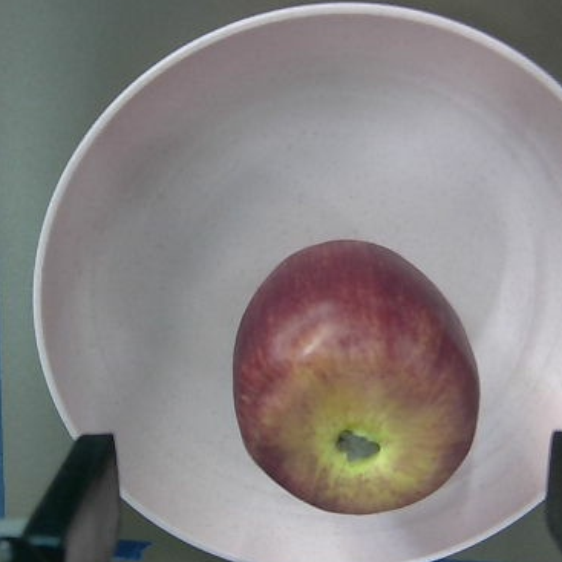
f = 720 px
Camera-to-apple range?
0.183 metres.
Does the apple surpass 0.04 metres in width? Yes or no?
Yes.
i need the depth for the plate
0.234 metres.
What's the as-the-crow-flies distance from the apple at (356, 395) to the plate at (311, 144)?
0.090 metres.
